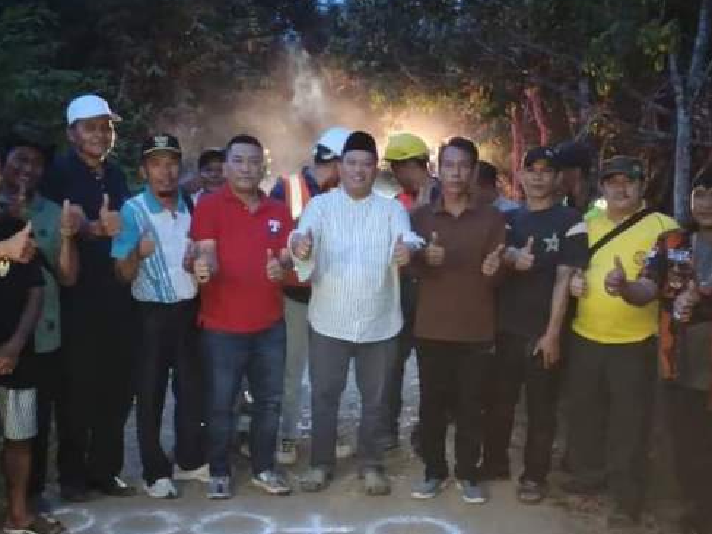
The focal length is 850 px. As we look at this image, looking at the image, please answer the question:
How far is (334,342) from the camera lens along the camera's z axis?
5.09m

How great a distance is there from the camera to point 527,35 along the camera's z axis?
12463 millimetres

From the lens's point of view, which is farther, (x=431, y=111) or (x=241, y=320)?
(x=431, y=111)

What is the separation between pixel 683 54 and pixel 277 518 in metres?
8.63

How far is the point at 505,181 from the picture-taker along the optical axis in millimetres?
19193

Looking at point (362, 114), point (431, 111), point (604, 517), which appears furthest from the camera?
point (362, 114)

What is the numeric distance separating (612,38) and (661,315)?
464cm

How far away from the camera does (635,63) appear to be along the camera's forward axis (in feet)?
33.6

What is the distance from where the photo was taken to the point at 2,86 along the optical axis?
808 cm

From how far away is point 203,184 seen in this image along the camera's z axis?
6.95 m

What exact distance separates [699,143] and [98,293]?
8645 mm

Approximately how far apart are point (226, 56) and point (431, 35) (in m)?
6.34

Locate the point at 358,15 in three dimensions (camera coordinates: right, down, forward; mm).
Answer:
(34, -4292, 14533)

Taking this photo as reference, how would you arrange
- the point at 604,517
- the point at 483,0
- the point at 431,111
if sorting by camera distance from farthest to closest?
the point at 431,111, the point at 483,0, the point at 604,517

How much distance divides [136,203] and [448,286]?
6.19 feet

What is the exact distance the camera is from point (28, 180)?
4.62m

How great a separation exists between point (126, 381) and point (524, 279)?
2.47 metres

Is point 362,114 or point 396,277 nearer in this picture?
point 396,277

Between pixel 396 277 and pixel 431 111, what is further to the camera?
pixel 431 111

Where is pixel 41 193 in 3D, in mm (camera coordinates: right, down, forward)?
(-1786, -418, 4803)

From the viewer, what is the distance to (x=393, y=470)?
5641 millimetres

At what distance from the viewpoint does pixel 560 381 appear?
17.1 feet

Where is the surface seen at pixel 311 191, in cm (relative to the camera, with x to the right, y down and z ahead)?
(-33, -56, 631)
